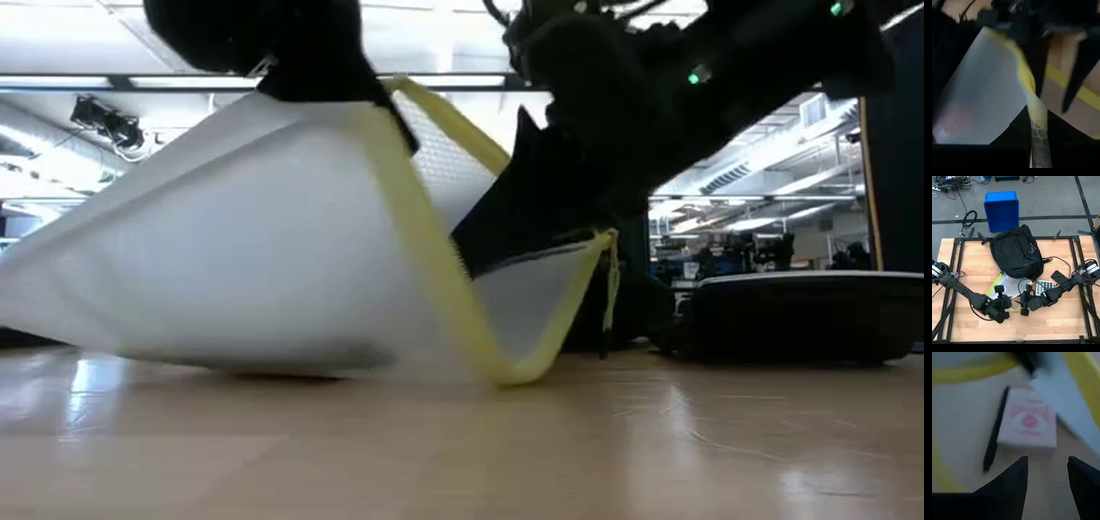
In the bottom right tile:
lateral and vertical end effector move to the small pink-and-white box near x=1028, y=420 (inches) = left: 0.7, up: 0.1
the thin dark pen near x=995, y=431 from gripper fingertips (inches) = 4.6
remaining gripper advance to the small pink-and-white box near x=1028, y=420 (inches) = 4.3
